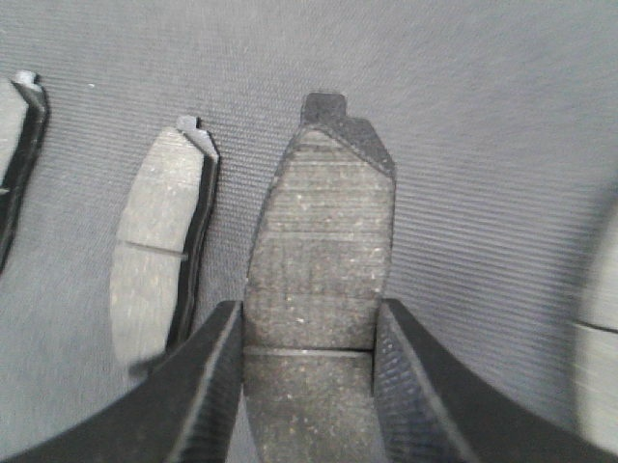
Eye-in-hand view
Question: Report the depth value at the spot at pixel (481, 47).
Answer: 186 millimetres

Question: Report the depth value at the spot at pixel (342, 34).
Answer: 204 millimetres

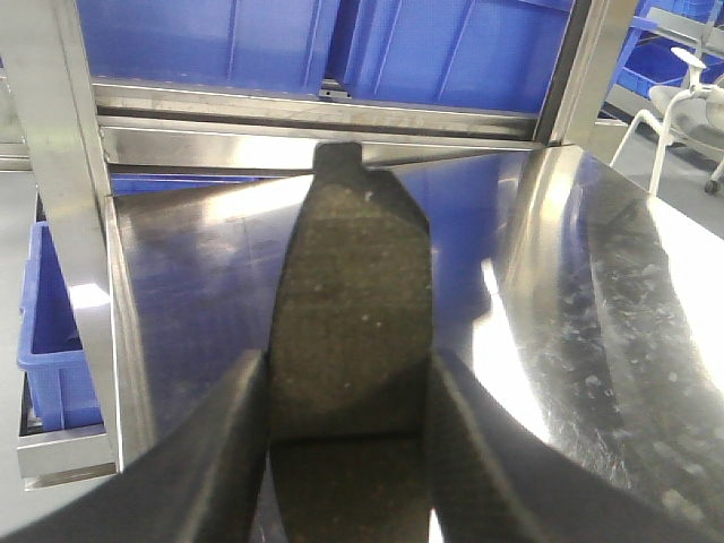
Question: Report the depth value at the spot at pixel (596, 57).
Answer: 711 millimetres

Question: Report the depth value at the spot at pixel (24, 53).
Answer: 477 millimetres

